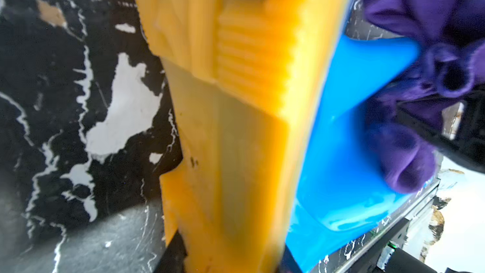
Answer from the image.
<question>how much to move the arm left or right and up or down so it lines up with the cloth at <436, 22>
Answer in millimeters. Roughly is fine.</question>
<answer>126 mm right, 74 mm up</answer>
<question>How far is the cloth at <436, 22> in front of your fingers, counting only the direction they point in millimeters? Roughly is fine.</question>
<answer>77 mm</answer>
